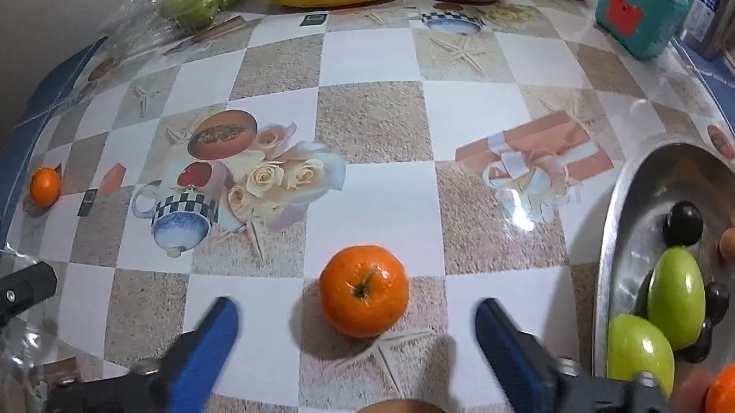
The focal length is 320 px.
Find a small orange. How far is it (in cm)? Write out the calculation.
Pixel: (362, 284)
Opposite edges: (363, 246), (363, 337)
Apparent span = 337 - 246 = 91 px
True span ~ 3.6 cm
Distance = focal length * true span / apparent span = 320 * 3.6 / 91 = 12.7 cm
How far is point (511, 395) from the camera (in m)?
0.07
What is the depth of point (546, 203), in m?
0.15
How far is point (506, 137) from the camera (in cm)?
16.6
